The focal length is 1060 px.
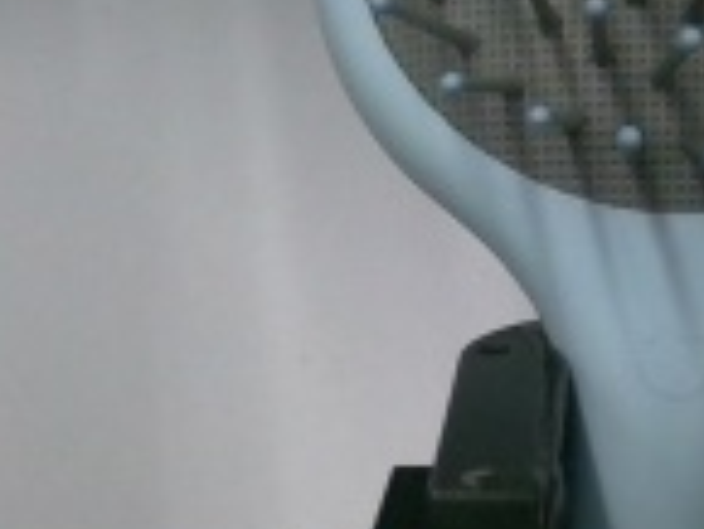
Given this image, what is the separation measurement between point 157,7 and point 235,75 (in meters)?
0.04

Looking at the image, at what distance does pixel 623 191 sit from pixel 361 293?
233 millimetres

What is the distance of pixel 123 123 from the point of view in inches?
13.36

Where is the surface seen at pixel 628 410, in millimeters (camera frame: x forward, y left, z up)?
(81, -22, -12)

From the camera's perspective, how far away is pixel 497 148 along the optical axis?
8.5cm

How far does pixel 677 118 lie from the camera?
8.4 centimetres

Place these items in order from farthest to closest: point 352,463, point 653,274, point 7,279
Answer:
point 7,279, point 352,463, point 653,274

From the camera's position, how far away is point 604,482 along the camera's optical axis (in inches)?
3.20

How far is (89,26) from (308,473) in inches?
6.31

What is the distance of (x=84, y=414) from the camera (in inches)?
11.75

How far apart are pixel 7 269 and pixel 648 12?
0.26 meters

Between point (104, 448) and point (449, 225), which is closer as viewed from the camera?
point (104, 448)

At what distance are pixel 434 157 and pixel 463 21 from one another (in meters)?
0.01

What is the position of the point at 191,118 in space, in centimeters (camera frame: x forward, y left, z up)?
(34.1, 4.7, 4.4)

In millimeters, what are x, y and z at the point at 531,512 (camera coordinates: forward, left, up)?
(68, -12, -16)

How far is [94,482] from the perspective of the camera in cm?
29.0

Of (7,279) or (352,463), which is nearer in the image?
(352,463)

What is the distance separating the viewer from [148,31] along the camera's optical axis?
0.35 meters

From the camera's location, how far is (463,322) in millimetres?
311

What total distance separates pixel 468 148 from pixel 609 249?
14mm

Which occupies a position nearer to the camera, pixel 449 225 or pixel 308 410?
pixel 308 410

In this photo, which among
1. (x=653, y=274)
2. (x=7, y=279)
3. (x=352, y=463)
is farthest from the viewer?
(x=7, y=279)

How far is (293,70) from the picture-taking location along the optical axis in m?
0.35
